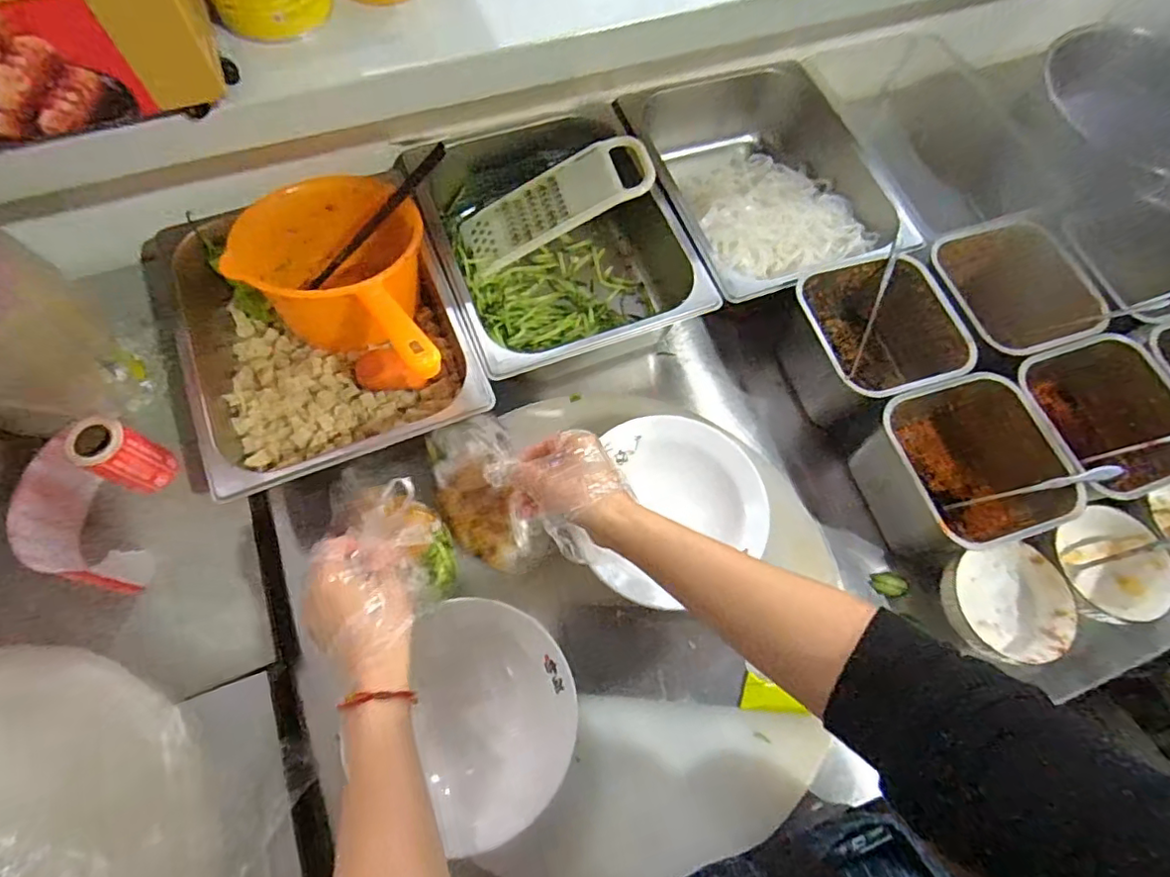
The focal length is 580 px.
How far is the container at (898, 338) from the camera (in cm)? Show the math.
Opposite edges: (853, 263), (916, 389)
Real size ≈ 15.8 cm
Size in pixels = √((916 − 853)² + (389 − 263)²) = 141 px
Distance = focal length × real size / size in pixels = 580 × 15.8 / 141 = 65.0 cm
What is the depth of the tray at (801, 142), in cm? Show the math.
Opposite edges: (618, 101), (919, 243)
Real size ≈ 42.3 cm
Size in pixels = √((919 − 618)² + (243 − 101)²) = 333 px
Distance = focal length × real size / size in pixels = 580 × 42.3 / 333 = 73.7 cm
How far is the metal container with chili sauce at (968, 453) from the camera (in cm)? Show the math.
Opposite edges: (866, 506), (1063, 443)
Real size ≈ 21.4 cm
Size in pixels = √((1063 − 866)² + (506 − 443)²) = 207 px
Distance = focal length × real size / size in pixels = 580 × 21.4 / 207 = 60.0 cm
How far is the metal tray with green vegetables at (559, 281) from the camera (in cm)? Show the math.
Opposite edges: (448, 276), (665, 199)
Real size ≈ 27.4 cm
Size in pixels = √((665 − 448)² + (276 − 199)²) = 230 px
Distance = focal length × real size / size in pixels = 580 × 27.4 / 230 = 69.1 cm
